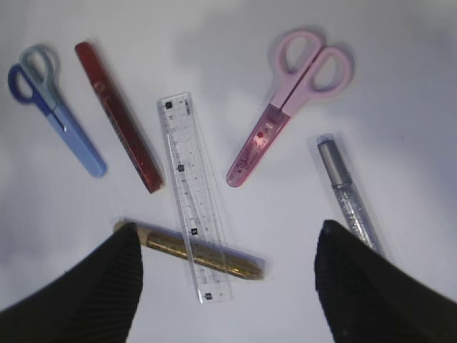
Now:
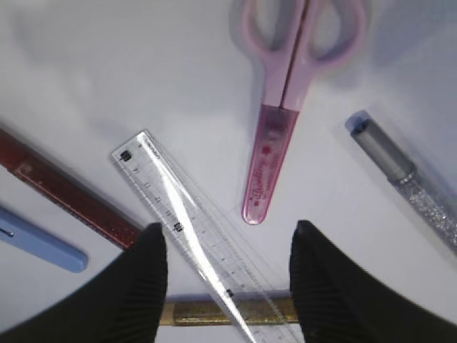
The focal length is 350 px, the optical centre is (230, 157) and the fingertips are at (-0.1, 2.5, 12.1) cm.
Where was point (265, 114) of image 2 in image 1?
[269, 110]
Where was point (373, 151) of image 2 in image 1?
[327, 161]
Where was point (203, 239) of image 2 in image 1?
[193, 183]
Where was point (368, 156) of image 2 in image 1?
[323, 163]
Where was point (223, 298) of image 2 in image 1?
[189, 234]
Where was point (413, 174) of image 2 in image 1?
[348, 184]
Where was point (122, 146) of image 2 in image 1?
[169, 98]
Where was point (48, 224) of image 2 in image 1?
[91, 133]
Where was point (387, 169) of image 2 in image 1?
[332, 175]
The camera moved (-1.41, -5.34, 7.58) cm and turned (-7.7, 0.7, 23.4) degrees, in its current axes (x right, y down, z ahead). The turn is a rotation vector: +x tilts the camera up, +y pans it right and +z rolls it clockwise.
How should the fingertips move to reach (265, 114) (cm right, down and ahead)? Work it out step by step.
Match in image 1: (269, 110)
Lens distortion: small
With the camera's turn undone = (269, 110) rotated by (7.7, -0.7, -23.4) degrees = (234, 51)
Disparity in y = 51 - 114 = -63 px
Pixels from centre = 51 - 157 = -106 px
Depth = (focal length * move down - pixels from centre * move ahead) / disparity = (350 * (-5.34) - (-106) * 7.58) / (-63) = (-1869 - (-803.48)) / (-63) = -1065.52 / (-63) = 16.9 cm
Right of the camera = (x - centre x) * depth / focal length = (265 - 230) * 16.9 / 350 = 1.7 cm
Down from the camera = (y - centre y) * depth / focal length = (114 - 157) * 16.9 / 350 = -2.1 cm
Offset = (right, down, depth) - fingertips = (1.7, -2.1, 16.9) - (-0.1, 2.5, 12.1) = (1.8, -4.6, 4.8) cm
Is that point where the fingertips would close? no
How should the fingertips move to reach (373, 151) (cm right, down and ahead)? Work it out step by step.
Match in image 1: (327, 161)
Lens distortion: small
With the camera's turn undone = (327, 161) rotated by (7.7, -0.7, -23.4) degrees = (308, 76)
Disparity in y = 76 - 151 = -75 px
Pixels from centre = 76 - 157 = -81 px
Depth = (focal length * move down - pixels from centre * move ahead) / disparity = (350 * (-5.34) - (-81) * 7.58) / (-75) = (-1869 - (-613.98)) / (-75) = -1255.02 / (-75) = 16.7 cm
Right of the camera = (x - centre x) * depth / focal length = (373 - 230) * 16.7 / 350 = 6.8 cm
Down from the camera = (y - centre y) * depth / focal length = (151 - 157) * 16.7 / 350 = -0.3 cm
Offset = (right, down, depth) - fingertips = (6.8, -0.3, 16.7) - (-0.1, 2.5, 12.1) = (6.9, -2.8, 4.6) cm
Is that point where the fingertips would close? no
